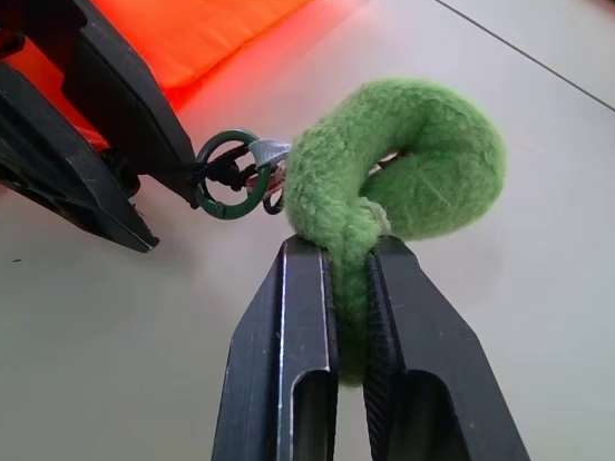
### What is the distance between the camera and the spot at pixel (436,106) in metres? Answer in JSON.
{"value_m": 0.091}

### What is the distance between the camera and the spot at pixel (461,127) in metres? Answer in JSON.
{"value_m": 0.093}

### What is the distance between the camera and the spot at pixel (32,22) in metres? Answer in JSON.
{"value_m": 0.115}

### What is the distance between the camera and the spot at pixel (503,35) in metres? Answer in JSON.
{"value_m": 0.248}

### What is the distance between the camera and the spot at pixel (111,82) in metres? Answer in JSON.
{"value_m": 0.112}

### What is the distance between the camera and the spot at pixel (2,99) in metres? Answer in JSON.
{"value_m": 0.092}

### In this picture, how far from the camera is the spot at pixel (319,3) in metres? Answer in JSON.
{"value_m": 0.222}

